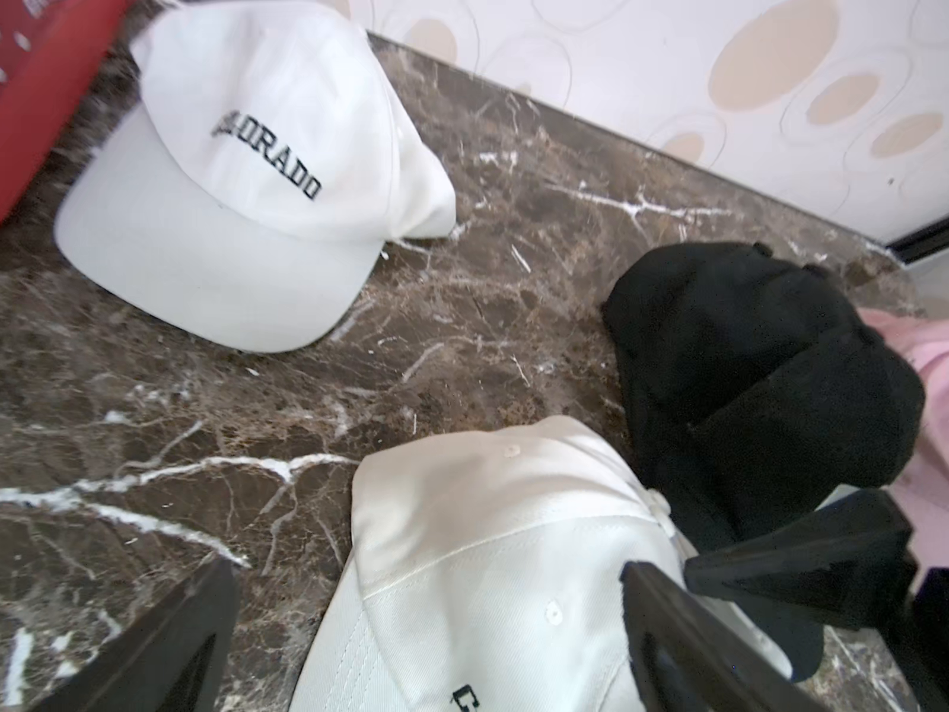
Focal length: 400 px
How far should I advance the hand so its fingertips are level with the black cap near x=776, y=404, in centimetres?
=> 13.0cm
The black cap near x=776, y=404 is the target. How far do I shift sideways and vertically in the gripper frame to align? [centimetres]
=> 20.2cm right, 3.9cm down
